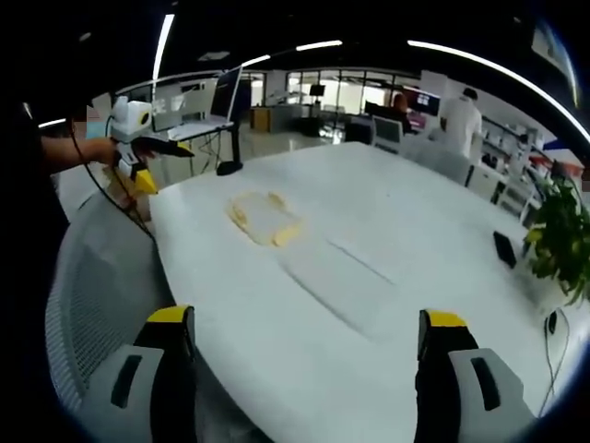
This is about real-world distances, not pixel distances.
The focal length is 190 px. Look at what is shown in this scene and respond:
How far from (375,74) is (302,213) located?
247.17 inches

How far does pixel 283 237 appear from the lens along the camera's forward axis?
368 mm

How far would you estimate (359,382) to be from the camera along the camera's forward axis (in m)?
0.168

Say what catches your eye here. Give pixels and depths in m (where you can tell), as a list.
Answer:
- wide white oval table (387,240): 0.380 m
- grey mesh chair (101,295)

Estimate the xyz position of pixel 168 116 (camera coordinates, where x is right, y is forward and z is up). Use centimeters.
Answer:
(-403.2, 413.5, 322.2)

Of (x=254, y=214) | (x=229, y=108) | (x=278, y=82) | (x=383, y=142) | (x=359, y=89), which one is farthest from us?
(x=278, y=82)

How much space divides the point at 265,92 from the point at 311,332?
21.025 feet

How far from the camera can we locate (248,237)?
364 millimetres

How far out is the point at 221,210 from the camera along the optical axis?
1.414ft

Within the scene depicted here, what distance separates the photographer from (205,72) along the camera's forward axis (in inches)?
162.14

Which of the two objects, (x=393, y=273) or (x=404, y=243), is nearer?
(x=393, y=273)

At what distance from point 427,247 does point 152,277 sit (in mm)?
551

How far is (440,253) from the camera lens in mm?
353

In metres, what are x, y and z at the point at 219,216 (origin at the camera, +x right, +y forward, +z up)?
(-0.188, 0.413, 0.018)

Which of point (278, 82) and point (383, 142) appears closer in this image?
point (383, 142)

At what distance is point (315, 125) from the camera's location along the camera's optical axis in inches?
186.20

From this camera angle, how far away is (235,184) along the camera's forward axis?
546 mm

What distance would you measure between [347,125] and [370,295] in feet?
16.121
